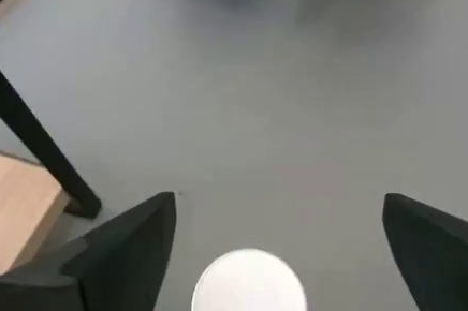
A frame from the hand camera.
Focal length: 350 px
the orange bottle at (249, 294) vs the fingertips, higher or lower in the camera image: Lower.
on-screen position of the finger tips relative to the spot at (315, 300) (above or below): Above.
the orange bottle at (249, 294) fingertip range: 49mm.
